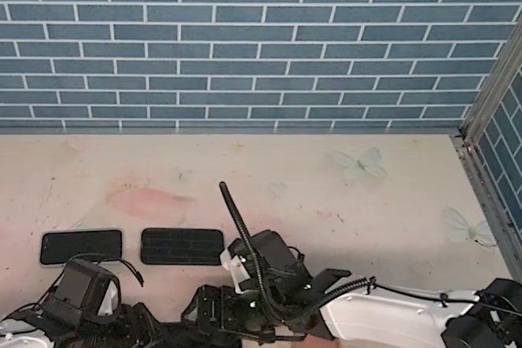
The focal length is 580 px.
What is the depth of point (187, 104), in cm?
122.1
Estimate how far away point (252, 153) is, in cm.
120.8
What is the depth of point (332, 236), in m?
1.078
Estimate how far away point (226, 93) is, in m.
1.199
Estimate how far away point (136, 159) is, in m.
1.191
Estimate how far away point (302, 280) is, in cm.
74.8
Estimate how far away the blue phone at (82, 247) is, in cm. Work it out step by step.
Actual size: about 15.5 cm
Endpoints: (39, 247), (125, 247)
Apparent size = 125 - 39 = 86 px
Distance = focal length * actual size / apparent size = 580 * 15.5 / 86 = 104.5 cm
